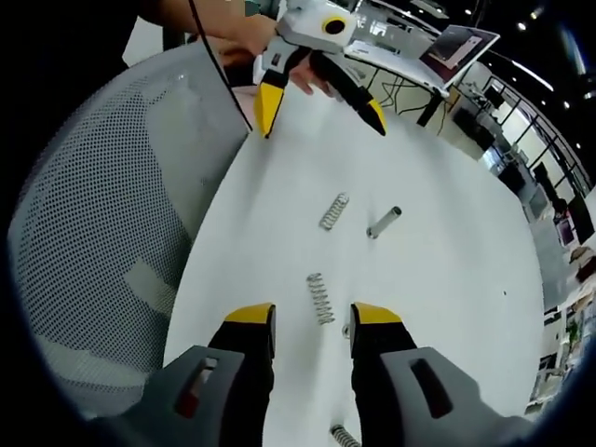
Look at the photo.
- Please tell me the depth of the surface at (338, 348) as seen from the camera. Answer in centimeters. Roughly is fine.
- About 16 cm.
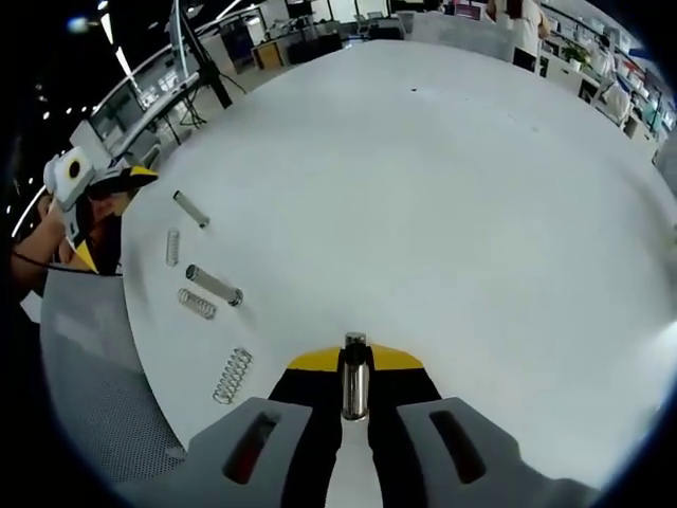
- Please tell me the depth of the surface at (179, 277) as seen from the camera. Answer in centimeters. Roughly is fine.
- About 20 cm.
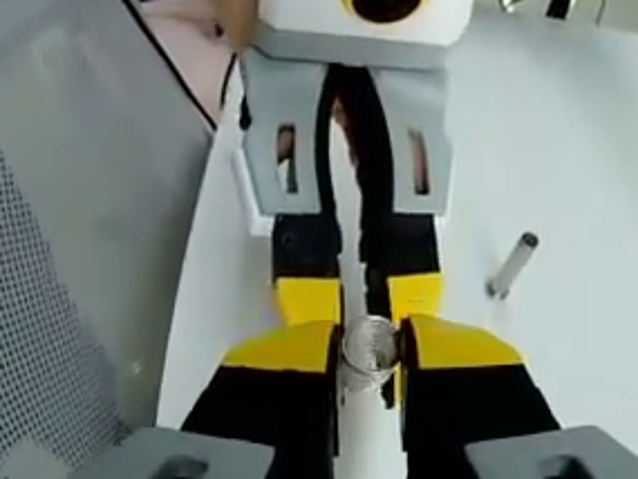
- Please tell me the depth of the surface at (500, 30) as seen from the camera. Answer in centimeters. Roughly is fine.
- About 51 cm.
